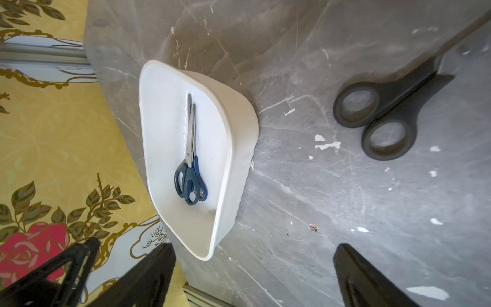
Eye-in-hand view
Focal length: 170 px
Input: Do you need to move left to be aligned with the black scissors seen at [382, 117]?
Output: No
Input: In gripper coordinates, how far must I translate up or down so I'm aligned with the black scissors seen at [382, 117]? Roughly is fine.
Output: 5 centimeters up
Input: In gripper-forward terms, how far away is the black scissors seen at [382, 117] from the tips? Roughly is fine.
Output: 7 centimeters
